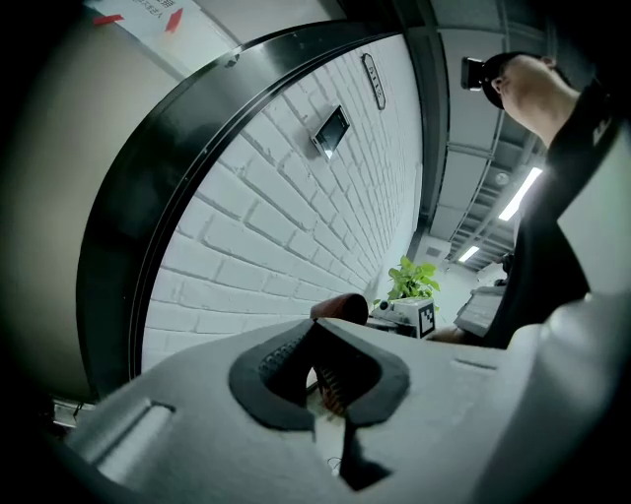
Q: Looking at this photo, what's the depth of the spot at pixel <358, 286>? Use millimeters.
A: 946 millimeters
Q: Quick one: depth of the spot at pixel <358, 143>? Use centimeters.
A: 45.2 centimeters
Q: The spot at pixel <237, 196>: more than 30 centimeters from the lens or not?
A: nope
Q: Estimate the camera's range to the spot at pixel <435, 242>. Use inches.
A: 119.1 inches
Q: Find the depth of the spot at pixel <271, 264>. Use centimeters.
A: 34.5 centimeters
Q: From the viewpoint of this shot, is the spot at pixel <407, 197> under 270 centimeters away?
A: yep
